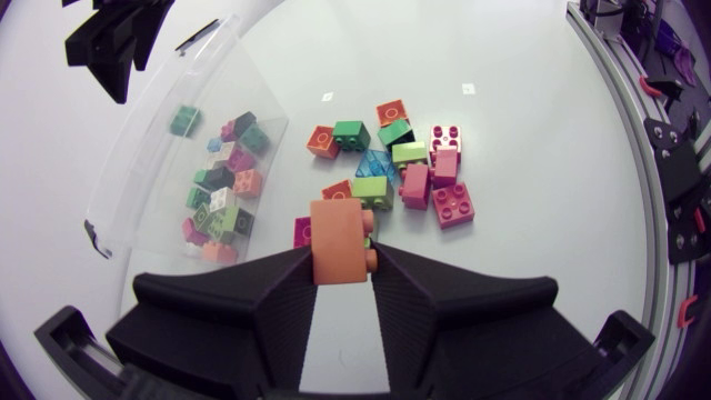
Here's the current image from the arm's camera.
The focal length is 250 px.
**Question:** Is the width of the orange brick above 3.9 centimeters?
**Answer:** No.

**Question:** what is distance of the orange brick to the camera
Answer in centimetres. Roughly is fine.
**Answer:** 9 centimeters.

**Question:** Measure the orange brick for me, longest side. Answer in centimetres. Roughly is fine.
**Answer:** 3 centimeters.

